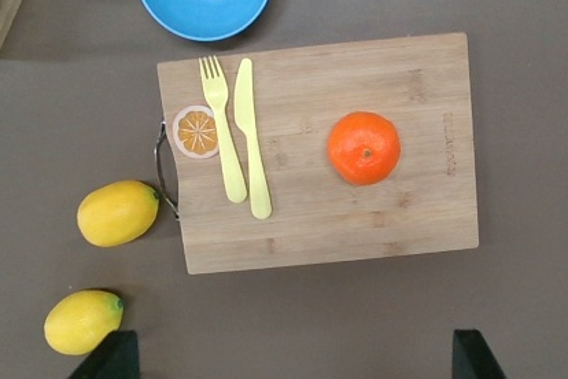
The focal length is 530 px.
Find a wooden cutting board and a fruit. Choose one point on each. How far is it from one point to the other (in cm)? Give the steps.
Wooden cutting board: at (413, 80), depth ≈ 56.8 cm
Fruit: at (364, 140), depth ≈ 52.1 cm
Offset in the image plane ≈ 8.5 cm
Depth offset = 56.8 − 52.1 = 4.7 cm
Straight-line distance = √(offset in the image plane² + depth offset²) = √(8.5² + 4.7²) = 9.7 cm
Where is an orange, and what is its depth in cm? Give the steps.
Location: (194, 131)
Edge pixels: (191, 106), (198, 158)
Size in the image = √((198 − 191)² + (158 − 106)²) = 52 px
Physical size ≈ 5.6 cm
Distance = focal length × physical size ÷ size in the image = 530 × 5.6 ÷ 52 = 57.1 cm
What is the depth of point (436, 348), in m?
0.625
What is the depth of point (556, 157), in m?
0.596
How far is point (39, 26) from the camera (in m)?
0.571
